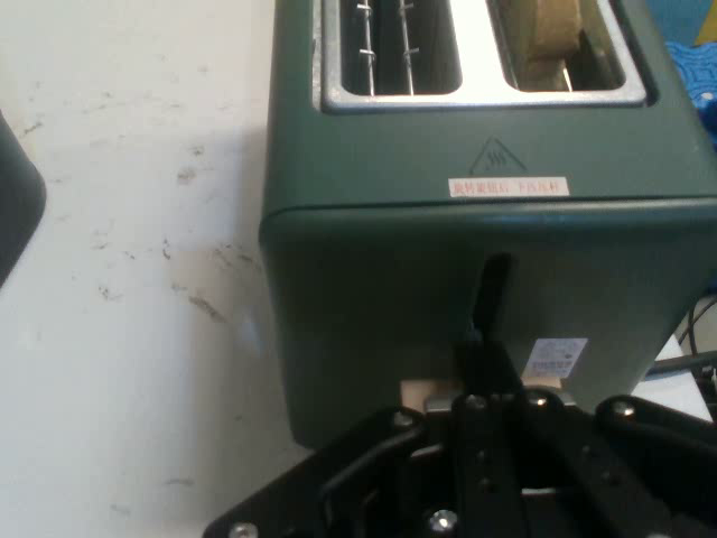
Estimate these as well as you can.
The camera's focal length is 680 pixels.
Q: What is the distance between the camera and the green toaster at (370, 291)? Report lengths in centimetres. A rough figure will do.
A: Approximately 18 centimetres.
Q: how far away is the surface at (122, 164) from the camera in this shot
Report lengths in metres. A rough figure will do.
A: 0.38 metres, roughly.
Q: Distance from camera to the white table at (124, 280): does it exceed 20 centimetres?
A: yes
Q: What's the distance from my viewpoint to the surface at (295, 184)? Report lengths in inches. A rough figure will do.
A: That's 7 inches.
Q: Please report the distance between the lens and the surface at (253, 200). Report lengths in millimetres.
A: 367 millimetres, roughly.
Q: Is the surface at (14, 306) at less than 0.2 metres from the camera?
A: no
